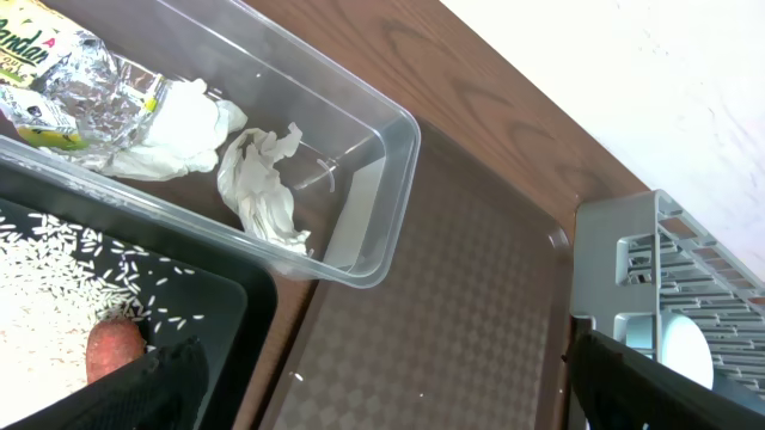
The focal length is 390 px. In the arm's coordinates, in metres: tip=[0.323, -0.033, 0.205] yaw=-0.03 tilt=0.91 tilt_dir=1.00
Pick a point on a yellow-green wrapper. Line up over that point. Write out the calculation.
Yellow-green wrapper: at (25, 50)
Going straight down, the gripper lands at: (213, 335)
Error right in the picture ≈ -0.129 m
Error up in the picture ≈ 0.165 m
Picture right, in the arm's axes = (cos(yaw), sin(yaw)) = (cos(-0.03), sin(-0.03)) = (1.000, -0.030)
Picture up, in the arm's axes = (-sin(yaw), cos(yaw)) = (0.030, 1.000)
Move = error right × picture right + error up × picture up = -0.129 × (1.000, -0.030) + 0.165 × (0.030, 1.000) = (-0.124, 0.169) m
Goal = tip + move = (0.323, -0.033) + (-0.124, 0.169) = (0.199, 0.136) m
Distance to move = √((-0.124)² + 0.169²) = 0.210 m
Lined up before moving (within 0.02 m)? 0.210 ≥ 0.02, so no
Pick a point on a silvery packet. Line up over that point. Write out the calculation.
Silvery packet: at (89, 88)
Going straight down, the gripper lands at: (213, 335)
Error right in the picture ≈ -0.093 m
Error up in the picture ≈ 0.142 m
Picture right, in the arm's axes = (cos(yaw), sin(yaw)) = (cos(-0.03), sin(-0.03)) = (1.000, -0.030)
Picture up, in the arm's axes = (-sin(yaw), cos(yaw)) = (0.030, 1.000)
Move = error right × picture right + error up × picture up = -0.093 × (1.000, -0.030) + 0.142 × (0.030, 1.000) = (-0.089, 0.145) m
Goal = tip + move = (0.323, -0.033) + (-0.089, 0.145) = (0.234, 0.112) m
Distance to move = √((-0.089)² + 0.145²) = 0.170 m
Lined up before moving (within 0.02 m)? 0.170 ≥ 0.02, so no
